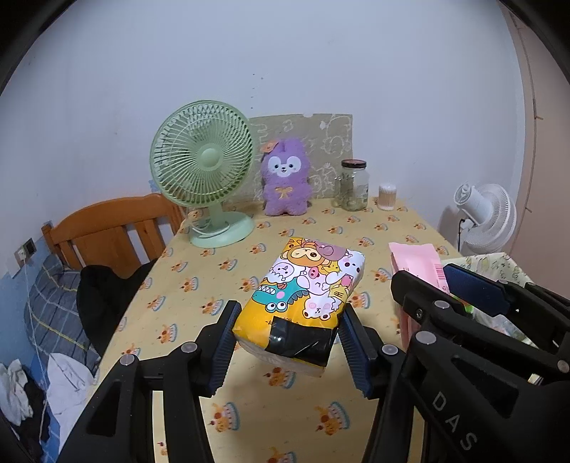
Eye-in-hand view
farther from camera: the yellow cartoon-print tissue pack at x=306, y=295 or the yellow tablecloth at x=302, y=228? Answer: Farther: the yellow tablecloth
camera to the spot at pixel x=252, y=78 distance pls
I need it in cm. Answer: The camera is 48 cm from the spot at pixel x=252, y=78.
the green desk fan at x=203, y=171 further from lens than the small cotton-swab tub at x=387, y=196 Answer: nope
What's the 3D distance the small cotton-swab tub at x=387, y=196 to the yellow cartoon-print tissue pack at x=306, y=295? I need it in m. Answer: ~0.57 m
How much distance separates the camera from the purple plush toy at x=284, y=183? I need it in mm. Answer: 561 mm.
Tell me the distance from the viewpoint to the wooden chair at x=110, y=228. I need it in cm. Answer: Roughly 65 cm from the viewpoint.
